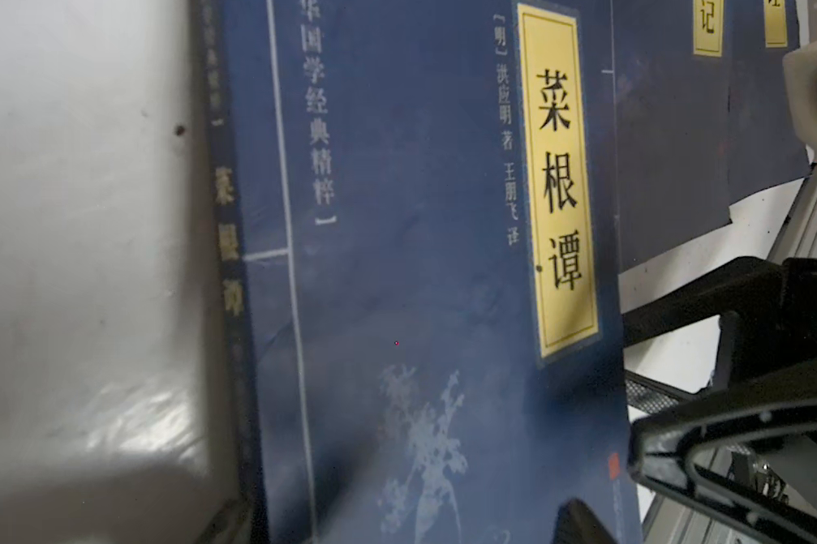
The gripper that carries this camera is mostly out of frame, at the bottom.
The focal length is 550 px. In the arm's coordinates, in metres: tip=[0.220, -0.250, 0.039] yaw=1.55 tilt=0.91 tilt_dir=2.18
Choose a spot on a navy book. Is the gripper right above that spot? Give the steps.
Navy book: pixel (408, 62)
Going straight down, the gripper lands at: (334, 497)
Offset right in the image ≈ 0.019 m
Offset up in the image ≈ 0.082 m
Image right, in the arm's axes = (cos(yaw), sin(yaw)) = (cos(1.55), sin(1.55)) = (0.021, 1.000)
Image up, in the arm's axes = (-sin(yaw), cos(yaw)) = (-1.000, 0.021)
Move = offset right × image right + offset up × image up = 0.019 × (0.021, 1.000) + 0.082 × (-1.000, 0.021) = (-0.082, 0.021) m
New position = tip + move = (0.220, -0.250) + (-0.082, 0.021) = (0.138, -0.229) m
Length of the move = √((-0.082)² + 0.021²) = 0.085 m
Lined up (within 0.02 m)? 0.085 ≥ 0.02, so no
